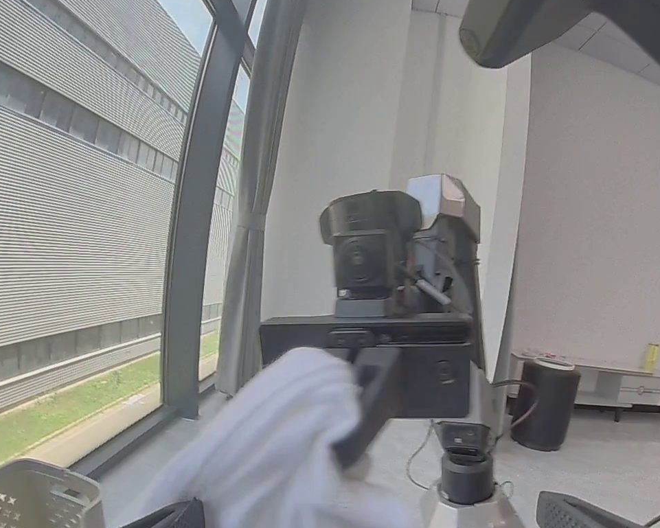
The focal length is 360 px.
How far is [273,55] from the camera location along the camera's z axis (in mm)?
1717

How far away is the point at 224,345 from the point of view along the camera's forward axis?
6.051ft

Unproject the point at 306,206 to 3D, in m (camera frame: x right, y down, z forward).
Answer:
(-0.133, -0.330, 2.070)

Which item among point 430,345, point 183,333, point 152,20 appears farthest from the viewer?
point 183,333

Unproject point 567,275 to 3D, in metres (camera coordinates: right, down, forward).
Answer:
(1.668, 0.036, 2.219)

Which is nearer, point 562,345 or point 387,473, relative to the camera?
point 387,473

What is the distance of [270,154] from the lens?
1.842m

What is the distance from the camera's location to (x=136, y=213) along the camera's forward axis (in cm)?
125.9

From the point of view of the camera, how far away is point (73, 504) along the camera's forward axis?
0.490 metres

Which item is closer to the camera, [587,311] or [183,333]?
[183,333]

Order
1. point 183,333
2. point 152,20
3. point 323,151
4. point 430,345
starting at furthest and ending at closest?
point 323,151 → point 183,333 → point 152,20 → point 430,345

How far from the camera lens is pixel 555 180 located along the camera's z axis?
2.250 metres

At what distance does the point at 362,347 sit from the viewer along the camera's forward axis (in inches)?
6.58

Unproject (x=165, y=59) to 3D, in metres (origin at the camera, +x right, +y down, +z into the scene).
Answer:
(-0.612, -0.773, 1.218)

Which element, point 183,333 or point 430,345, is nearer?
point 430,345

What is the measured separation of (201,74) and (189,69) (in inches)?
2.61

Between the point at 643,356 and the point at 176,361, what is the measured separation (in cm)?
320.9

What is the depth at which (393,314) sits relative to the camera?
0.175 meters

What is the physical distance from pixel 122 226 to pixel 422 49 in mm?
2138

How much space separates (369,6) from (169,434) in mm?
2608

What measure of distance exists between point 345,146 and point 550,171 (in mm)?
1458

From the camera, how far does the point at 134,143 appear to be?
1.177 m

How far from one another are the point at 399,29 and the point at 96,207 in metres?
1.984
